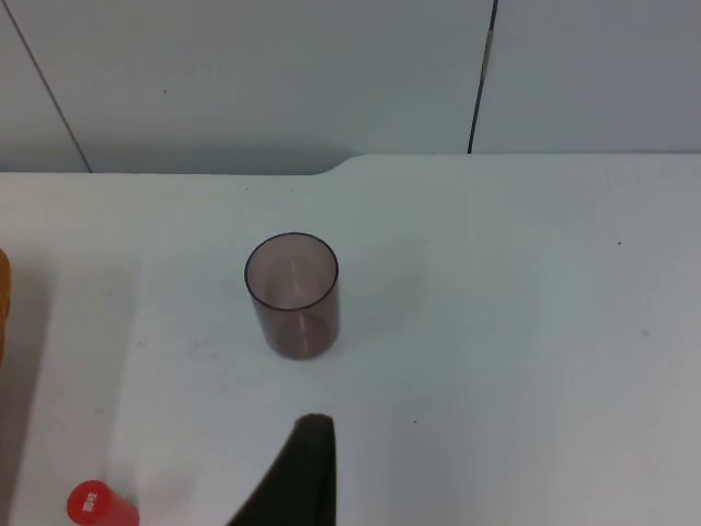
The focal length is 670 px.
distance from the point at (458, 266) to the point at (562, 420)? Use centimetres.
16.3

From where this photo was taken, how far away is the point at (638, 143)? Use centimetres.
66.5

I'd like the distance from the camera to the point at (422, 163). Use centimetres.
68.4

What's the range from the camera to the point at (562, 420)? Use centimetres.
51.8

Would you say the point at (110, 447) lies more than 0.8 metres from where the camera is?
Nope.

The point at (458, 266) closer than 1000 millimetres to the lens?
Yep.

